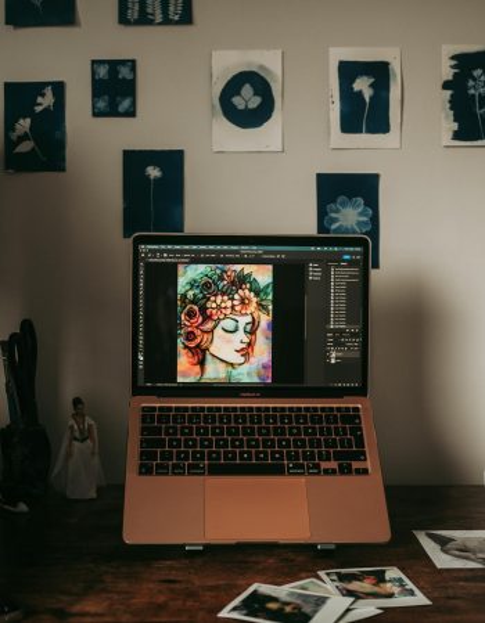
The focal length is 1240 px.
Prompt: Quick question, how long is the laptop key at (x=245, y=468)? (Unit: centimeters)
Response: ~9cm

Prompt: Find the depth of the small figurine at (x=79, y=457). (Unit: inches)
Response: ~63in

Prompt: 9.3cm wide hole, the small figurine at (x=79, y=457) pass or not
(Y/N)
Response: Y

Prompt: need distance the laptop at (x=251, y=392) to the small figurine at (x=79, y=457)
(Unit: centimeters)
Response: ~24cm

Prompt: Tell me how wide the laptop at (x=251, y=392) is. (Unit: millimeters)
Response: ~292mm

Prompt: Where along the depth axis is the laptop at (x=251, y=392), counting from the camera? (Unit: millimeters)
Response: ~1551mm

